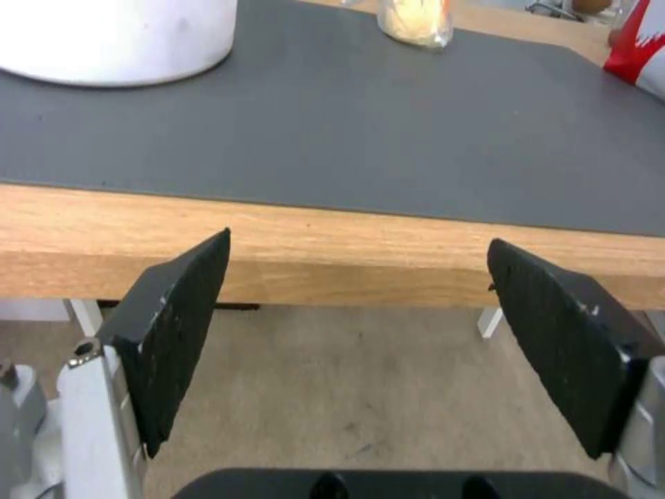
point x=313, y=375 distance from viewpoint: 104 centimetres
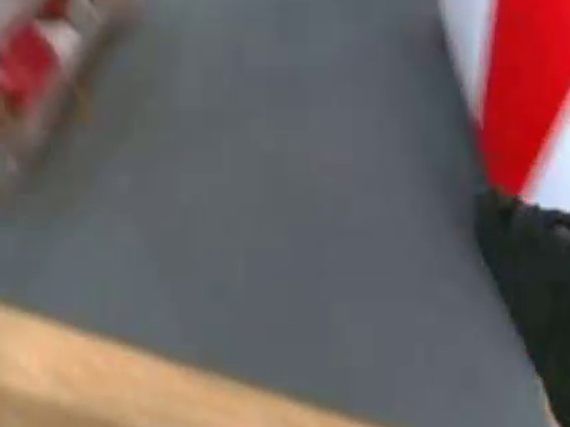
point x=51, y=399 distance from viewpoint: 20 centimetres
